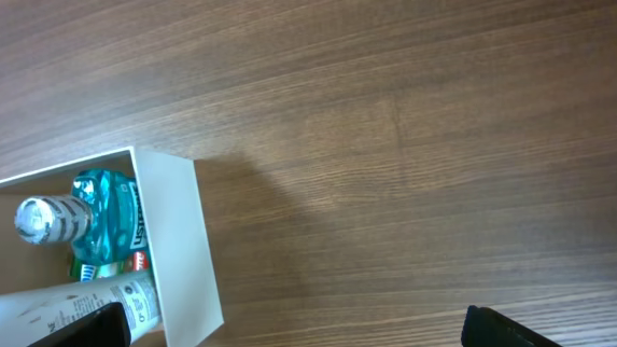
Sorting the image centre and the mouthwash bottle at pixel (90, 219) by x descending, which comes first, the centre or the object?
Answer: the centre
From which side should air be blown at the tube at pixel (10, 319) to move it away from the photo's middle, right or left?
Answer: right
